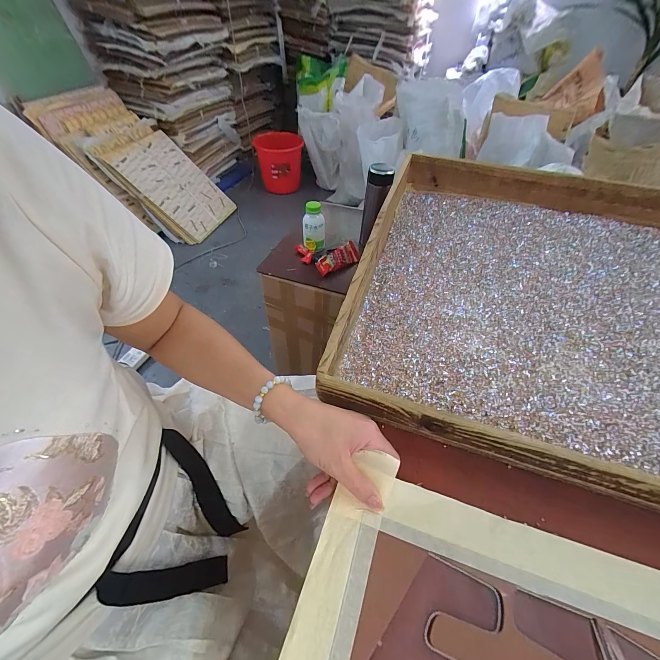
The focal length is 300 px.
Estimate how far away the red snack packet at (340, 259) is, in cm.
81.7
